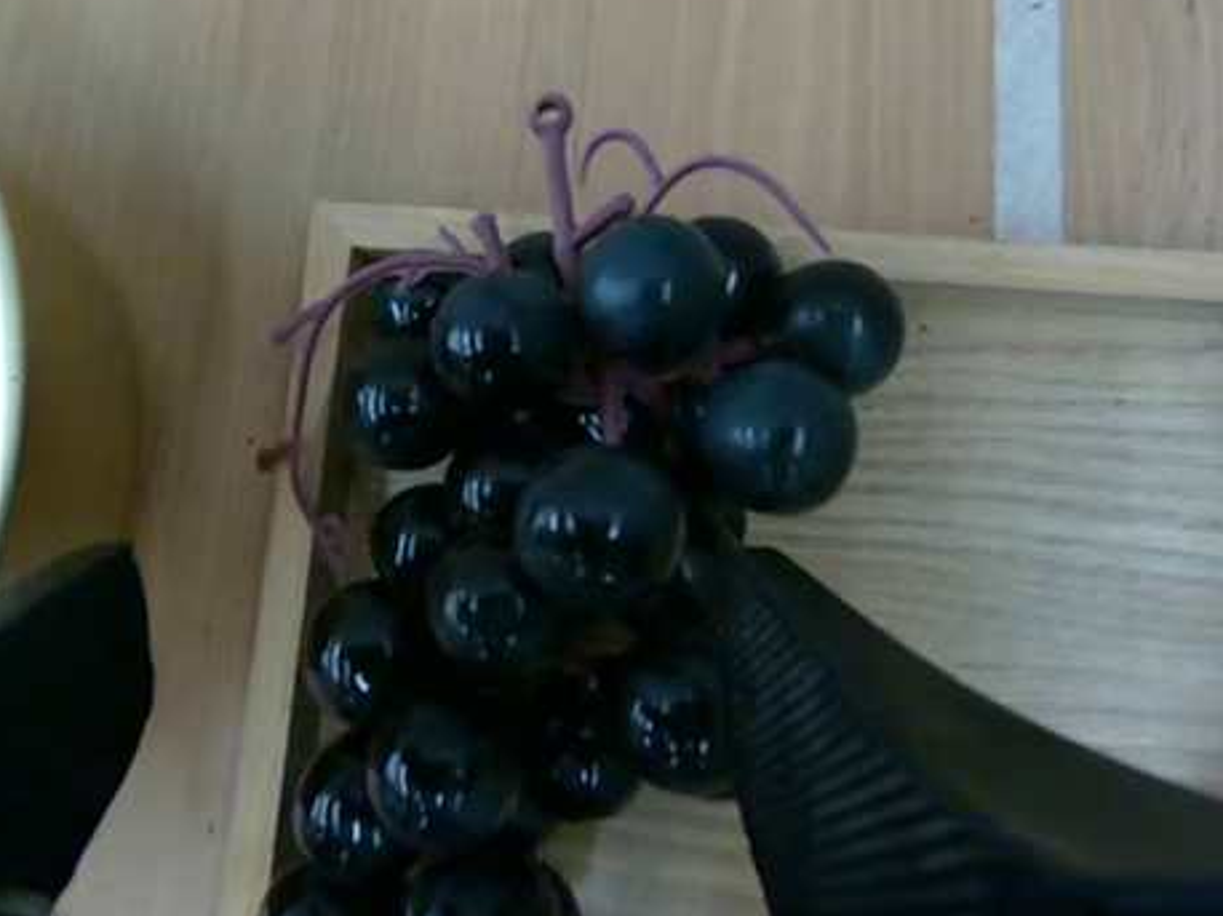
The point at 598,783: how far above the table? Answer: approx. 1.6 inches
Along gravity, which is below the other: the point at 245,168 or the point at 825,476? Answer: the point at 245,168
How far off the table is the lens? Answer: approx. 7.8 inches
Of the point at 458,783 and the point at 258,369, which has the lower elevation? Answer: the point at 258,369
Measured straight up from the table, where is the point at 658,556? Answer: approx. 2.6 inches
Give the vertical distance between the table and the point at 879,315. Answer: approx. 1.9 inches
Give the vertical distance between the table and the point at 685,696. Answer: approx. 2.3 inches
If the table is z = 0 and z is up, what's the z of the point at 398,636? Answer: approx. 1.9 inches
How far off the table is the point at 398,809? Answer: approx. 2.3 inches
